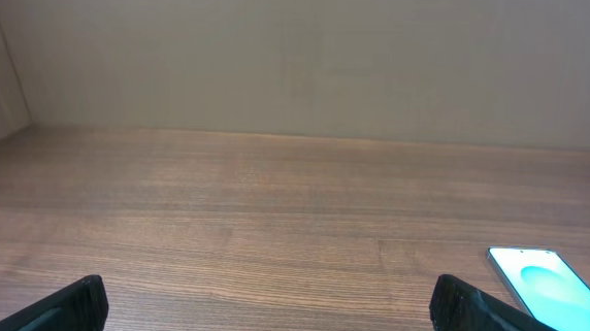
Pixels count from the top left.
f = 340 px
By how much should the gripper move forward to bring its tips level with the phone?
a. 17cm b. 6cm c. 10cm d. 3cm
a
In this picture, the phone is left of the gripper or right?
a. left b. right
b
